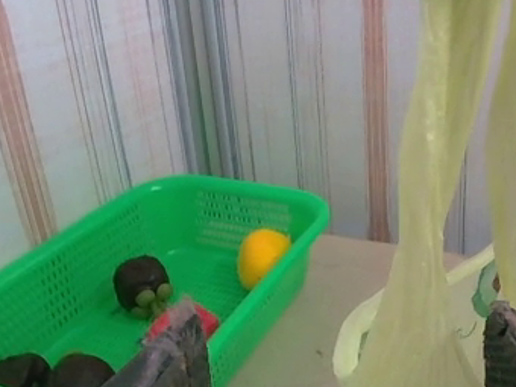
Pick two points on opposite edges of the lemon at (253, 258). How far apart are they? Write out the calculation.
Real size ≈ 6.4 cm
Edges: (238, 275), (277, 232)
Size in pixels = √((277 - 238)² + (275 - 232)²) = 58 px
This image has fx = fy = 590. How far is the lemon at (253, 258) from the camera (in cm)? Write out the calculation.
Depth = focal length · real size / size in pixels = 590 · 6.4 / 58 = 65.1 cm
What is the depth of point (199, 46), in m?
0.823
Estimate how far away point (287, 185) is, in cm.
87.5
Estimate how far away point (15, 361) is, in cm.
51.4
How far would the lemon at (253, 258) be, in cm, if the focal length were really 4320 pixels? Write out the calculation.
Depth = focal length · real size / size in pixels = 4320 · 6.4 / 58 = 476.7 cm
